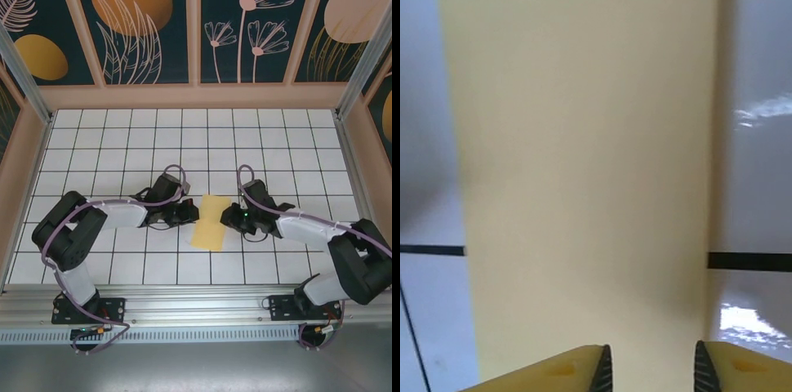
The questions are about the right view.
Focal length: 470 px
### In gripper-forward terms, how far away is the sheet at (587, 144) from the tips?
Around 4.3 centimeters.

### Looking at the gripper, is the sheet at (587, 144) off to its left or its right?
Left.

